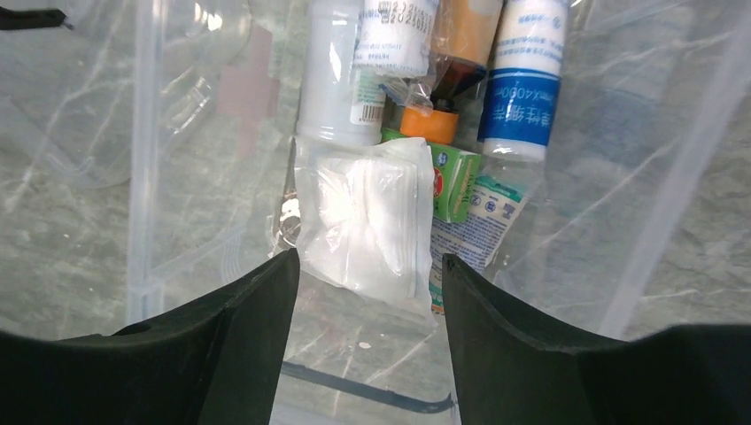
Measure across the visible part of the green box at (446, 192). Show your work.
Actual size ~ 3.4 cm
Edge pixels: (441, 219), (455, 148)
Size in pixels = sqrt((455 - 441)**2 + (219 - 148)**2) = 72 px
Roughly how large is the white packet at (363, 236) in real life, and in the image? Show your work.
Actual size ~ 7.5 cm
Edge pixels: (363, 295), (364, 147)
Size in pixels = sqrt((364 - 363)**2 + (295 - 147)**2) = 148 px
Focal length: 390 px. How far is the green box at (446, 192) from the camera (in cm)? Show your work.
Depth = focal length * actual size / size in pixels = 390 * 3.4 / 72 = 18.4 cm
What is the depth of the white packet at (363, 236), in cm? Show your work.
Depth = focal length * actual size / size in pixels = 390 * 7.5 / 148 = 19.8 cm
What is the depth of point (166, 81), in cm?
23.9
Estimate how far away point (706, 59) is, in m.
0.201
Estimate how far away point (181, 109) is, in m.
0.243
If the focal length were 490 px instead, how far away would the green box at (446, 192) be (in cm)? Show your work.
Depth = focal length * actual size / size in pixels = 490 * 3.4 / 72 = 23.1 cm
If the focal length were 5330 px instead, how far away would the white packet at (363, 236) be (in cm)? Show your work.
Depth = focal length * actual size / size in pixels = 5330 * 7.5 / 148 = 270.1 cm
